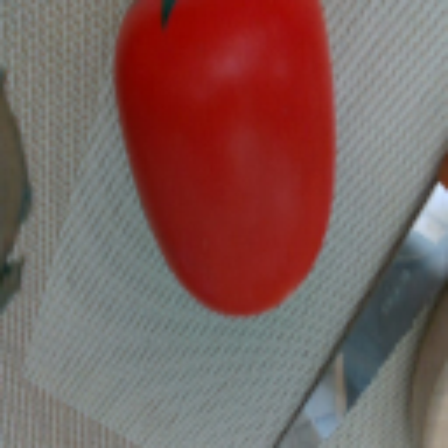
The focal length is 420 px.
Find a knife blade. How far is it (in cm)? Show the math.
Position in the image: (414, 274)
Edges: (363, 301), (408, 328)
Apparent size = √((408 − 363)² + (328 − 301)²) = 52 px
Real size ≈ 1.6 cm
Distance = focal length × real size ÷ apparent size = 420 × 1.6 ÷ 52 = 12.9 cm
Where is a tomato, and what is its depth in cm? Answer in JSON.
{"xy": [225, 106], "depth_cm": 8.7}
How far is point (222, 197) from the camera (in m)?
0.09
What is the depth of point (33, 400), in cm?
15.0
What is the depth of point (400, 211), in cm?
13.1
